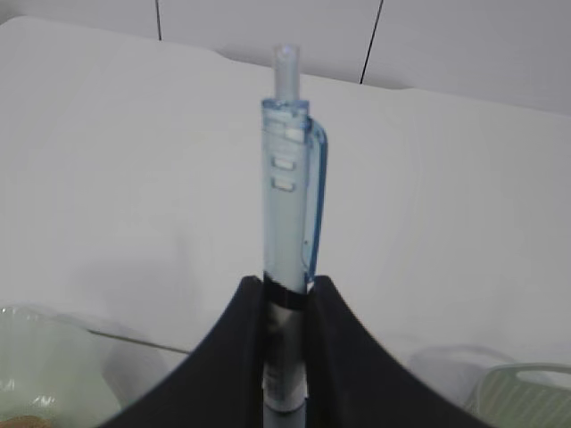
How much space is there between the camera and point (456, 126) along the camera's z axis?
745mm

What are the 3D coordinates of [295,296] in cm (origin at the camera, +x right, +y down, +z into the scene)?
(0.2, 2.4, 10.6)

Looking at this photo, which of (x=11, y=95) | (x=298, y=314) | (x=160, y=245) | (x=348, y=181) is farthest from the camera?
(x=11, y=95)

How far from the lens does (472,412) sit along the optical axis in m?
0.325

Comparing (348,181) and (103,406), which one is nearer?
(103,406)

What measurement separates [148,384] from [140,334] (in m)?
0.050

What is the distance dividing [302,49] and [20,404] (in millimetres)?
689

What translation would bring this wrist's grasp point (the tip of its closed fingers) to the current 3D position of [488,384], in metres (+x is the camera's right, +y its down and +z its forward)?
(0.155, 0.118, 0.216)

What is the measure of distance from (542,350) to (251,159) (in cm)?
41.8

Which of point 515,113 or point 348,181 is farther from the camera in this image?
point 515,113

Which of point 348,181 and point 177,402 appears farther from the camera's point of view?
point 348,181

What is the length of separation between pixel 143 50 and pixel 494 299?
718 millimetres

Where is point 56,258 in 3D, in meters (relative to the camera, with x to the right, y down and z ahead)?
(-0.249, 0.067, 0.476)

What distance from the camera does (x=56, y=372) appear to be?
365 mm

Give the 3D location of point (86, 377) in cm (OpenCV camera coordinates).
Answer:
(-15.9, 14.3, 34.9)

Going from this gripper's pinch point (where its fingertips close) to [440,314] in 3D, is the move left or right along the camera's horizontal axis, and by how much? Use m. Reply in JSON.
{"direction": "right", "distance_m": 0.165}

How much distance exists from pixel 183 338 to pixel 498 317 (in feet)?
1.089

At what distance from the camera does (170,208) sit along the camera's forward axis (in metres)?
0.546

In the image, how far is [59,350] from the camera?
36.5 cm

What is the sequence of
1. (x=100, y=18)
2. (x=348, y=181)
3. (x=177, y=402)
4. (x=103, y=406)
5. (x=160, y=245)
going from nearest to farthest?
1. (x=177, y=402)
2. (x=103, y=406)
3. (x=160, y=245)
4. (x=348, y=181)
5. (x=100, y=18)

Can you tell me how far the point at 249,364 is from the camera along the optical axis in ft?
0.254

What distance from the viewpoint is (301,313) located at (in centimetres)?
10.7

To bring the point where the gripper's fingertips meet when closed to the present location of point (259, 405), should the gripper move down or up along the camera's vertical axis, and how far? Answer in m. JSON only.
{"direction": "down", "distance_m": 0.020}

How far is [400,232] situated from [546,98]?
0.468m

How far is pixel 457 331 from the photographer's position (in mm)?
460

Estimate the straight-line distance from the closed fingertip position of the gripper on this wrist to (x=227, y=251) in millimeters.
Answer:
392

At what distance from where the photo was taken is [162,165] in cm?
60.2
